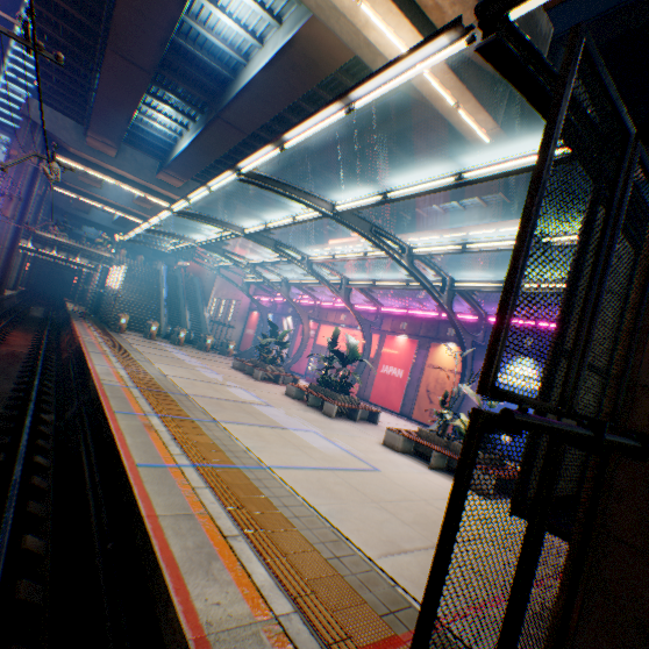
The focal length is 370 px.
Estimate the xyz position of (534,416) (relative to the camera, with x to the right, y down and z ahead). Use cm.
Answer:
(122, 54, 207)

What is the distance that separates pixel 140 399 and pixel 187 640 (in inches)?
318

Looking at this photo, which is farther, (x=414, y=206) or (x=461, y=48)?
(x=414, y=206)

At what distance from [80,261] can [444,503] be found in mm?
41938

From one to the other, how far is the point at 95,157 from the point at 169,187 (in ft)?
19.2

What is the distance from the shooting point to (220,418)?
10184 mm

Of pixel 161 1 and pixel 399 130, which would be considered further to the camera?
pixel 399 130

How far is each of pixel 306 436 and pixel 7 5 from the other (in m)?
124

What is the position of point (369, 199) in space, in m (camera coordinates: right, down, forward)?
(1.26, -3.44, 10.45)

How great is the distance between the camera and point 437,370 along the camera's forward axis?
63.9ft

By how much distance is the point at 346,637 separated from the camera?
131 inches

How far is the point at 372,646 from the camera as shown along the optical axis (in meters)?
3.30

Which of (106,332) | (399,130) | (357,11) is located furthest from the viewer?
(106,332)

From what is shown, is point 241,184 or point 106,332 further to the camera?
point 241,184

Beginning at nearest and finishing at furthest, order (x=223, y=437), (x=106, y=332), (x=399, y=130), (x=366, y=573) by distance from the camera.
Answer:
(x=366, y=573) → (x=223, y=437) → (x=399, y=130) → (x=106, y=332)

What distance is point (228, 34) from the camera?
18124 mm

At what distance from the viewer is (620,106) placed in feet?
8.97

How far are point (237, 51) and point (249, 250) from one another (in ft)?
75.1

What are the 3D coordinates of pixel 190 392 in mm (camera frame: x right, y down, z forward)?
(-4456, 2294, 12539)

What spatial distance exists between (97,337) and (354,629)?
21420 millimetres

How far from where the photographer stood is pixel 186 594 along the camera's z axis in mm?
3435

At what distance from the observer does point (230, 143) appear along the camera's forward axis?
2499cm

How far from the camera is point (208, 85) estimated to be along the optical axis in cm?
2177
